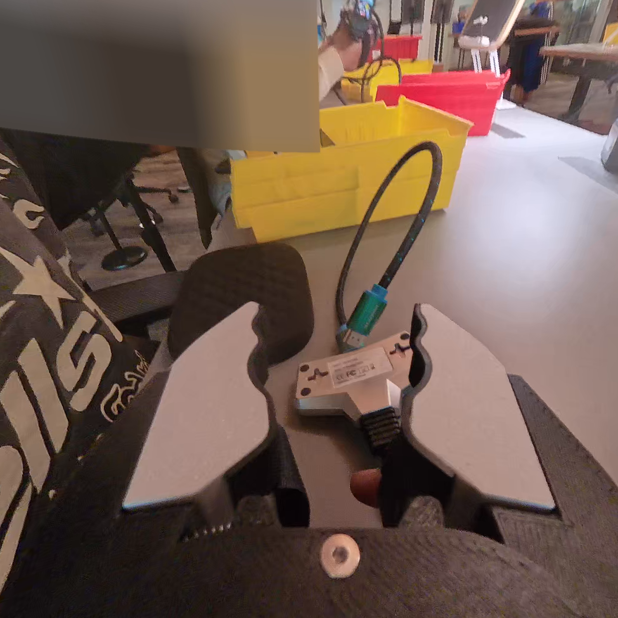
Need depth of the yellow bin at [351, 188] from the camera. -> 40.6 centimeters
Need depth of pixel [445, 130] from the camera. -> 37.6 centimeters
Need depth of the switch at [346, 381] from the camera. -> 21.9 centimeters
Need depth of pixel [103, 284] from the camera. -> 187.1 centimeters
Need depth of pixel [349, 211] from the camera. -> 42.7 centimeters
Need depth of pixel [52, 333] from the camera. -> 23.6 centimeters
